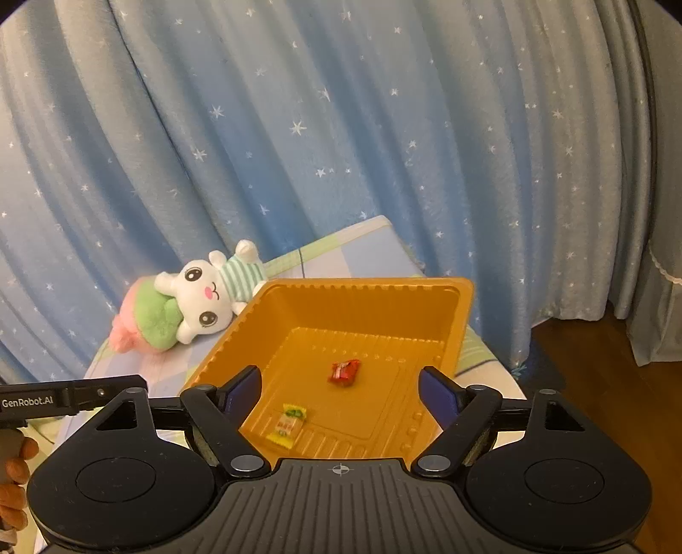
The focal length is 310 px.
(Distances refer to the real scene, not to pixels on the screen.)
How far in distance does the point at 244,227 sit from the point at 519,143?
704 millimetres

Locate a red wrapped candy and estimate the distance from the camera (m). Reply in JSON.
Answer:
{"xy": [343, 372], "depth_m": 0.324}

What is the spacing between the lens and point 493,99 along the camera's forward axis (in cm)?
50.3

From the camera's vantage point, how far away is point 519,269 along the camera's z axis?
747 mm

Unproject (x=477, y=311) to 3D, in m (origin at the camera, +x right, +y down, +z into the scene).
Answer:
(0.446, 0.053, 0.973)

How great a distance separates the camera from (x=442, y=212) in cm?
75.4

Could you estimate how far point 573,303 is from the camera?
3.294 ft

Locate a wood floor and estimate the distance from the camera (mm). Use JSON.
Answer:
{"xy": [597, 362], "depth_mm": 886}

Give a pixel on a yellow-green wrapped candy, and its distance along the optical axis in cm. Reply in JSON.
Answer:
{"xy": [289, 423], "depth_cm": 30.3}

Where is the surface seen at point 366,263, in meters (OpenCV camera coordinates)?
(0.041, -0.050, 0.501)

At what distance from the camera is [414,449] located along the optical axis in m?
0.186

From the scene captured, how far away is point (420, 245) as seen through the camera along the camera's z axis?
0.811 meters

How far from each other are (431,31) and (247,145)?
1.530ft

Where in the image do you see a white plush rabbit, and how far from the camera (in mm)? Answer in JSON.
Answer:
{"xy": [205, 294], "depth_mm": 471}

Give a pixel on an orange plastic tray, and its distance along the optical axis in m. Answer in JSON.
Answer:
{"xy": [367, 287], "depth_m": 0.340}

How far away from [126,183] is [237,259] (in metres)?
0.422

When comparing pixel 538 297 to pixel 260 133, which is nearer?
pixel 260 133

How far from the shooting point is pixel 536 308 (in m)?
1.065

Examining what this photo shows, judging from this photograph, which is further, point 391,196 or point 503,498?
point 391,196

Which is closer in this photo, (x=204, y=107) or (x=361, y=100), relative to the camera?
(x=204, y=107)

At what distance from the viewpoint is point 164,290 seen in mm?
479

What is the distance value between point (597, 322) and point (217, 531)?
4.716ft
